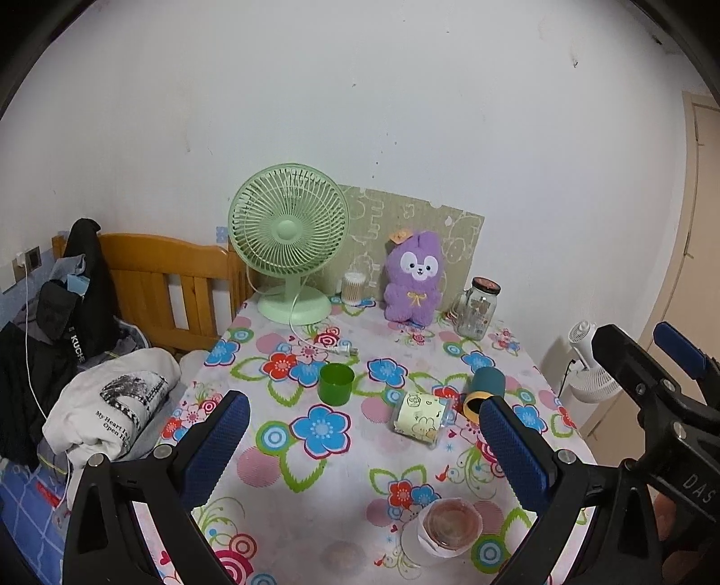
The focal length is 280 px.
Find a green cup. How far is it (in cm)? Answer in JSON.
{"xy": [336, 376], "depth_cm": 42.6}
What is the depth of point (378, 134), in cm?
54.7
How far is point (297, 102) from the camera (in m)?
0.496
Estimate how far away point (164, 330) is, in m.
0.748
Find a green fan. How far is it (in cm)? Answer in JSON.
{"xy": [288, 214], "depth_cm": 42.9}
